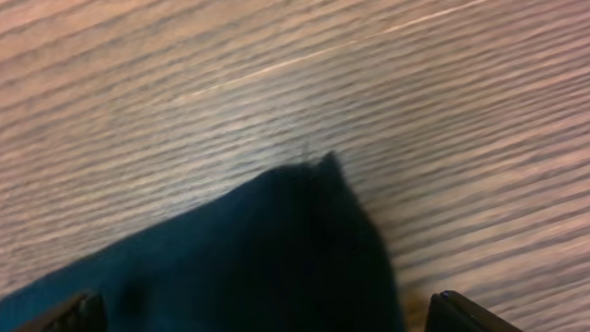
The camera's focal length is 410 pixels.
* **the fabric at (248, 289) distance (gripper tips):** 3 cm.
